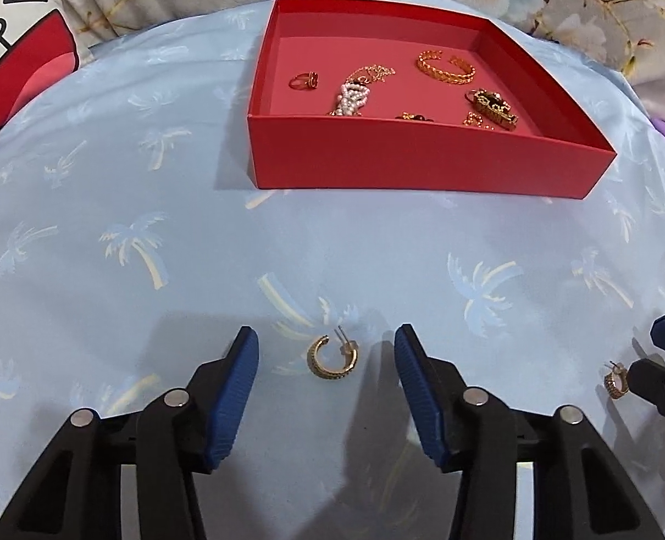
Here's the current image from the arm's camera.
The depth of the spot at pixel column 110, row 396 is 0.11 metres.
The distance from the camera to the spot at pixel column 455, row 483 is 0.10 metres.
The distance of the spot at pixel column 82, row 33 from the spot at pixel column 462, row 68 is about 0.56 metres.
